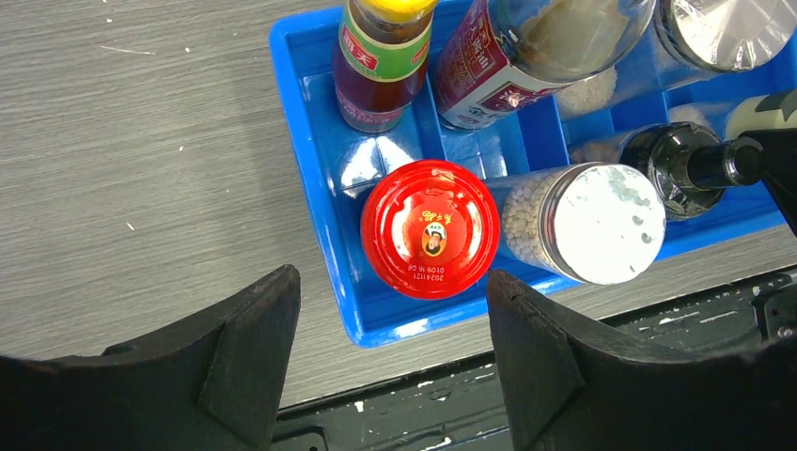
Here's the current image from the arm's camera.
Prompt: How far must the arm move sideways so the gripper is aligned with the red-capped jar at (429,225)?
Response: Right: 1.7 cm.

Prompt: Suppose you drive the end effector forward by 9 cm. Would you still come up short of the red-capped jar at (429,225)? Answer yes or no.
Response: No.

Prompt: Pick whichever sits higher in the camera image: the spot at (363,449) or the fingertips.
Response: The fingertips.

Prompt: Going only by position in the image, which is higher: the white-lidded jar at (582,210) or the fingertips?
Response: The white-lidded jar at (582,210).

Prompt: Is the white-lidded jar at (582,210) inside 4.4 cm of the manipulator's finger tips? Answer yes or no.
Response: No.

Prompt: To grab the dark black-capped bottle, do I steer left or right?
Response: Right.

